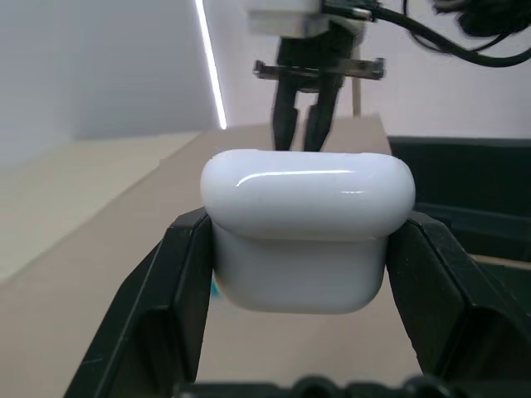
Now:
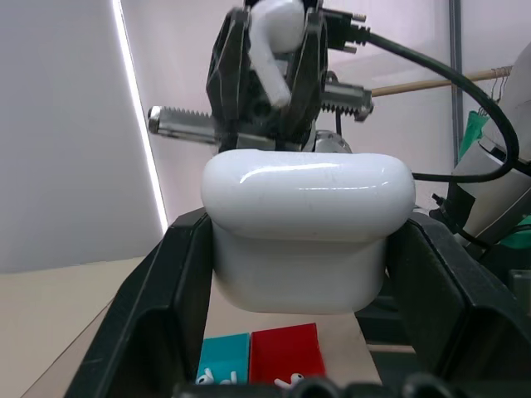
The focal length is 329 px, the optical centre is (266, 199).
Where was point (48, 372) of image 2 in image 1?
[116, 201]
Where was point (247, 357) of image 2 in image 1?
hidden
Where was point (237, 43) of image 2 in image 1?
out of view
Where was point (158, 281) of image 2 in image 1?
on the gripper
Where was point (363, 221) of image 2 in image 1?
moved
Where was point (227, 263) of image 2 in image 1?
on the gripper
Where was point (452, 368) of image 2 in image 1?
on the gripper
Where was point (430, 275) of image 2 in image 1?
on the gripper
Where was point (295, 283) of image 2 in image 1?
moved
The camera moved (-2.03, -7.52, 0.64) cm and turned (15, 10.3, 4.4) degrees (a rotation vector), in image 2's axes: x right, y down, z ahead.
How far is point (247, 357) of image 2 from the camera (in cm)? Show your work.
Same point in image 1: hidden, so can't triangulate
Depth ≈ 33.9 cm
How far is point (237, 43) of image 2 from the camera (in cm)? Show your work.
Same point in image 1: out of view, so can't triangulate
Depth ≈ 12.7 cm
